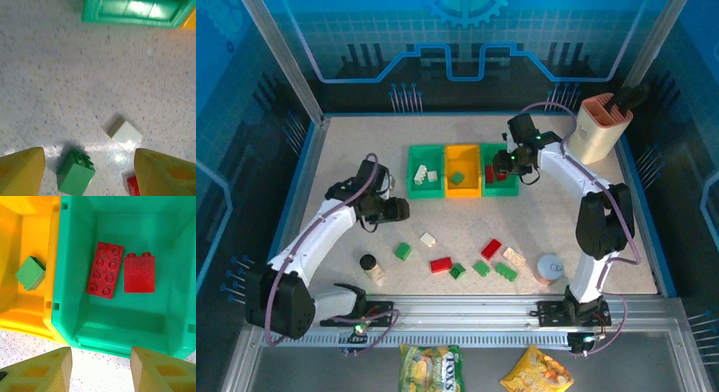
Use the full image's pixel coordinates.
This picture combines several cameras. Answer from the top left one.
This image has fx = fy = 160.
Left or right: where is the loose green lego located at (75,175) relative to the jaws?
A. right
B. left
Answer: B
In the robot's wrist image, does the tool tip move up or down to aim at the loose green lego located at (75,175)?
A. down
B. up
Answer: A
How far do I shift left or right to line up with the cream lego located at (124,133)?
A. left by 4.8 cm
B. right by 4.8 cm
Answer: B
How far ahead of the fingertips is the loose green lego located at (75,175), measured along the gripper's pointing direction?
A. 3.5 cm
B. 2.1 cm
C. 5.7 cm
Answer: C
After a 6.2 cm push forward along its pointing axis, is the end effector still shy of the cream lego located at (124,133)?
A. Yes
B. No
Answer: A
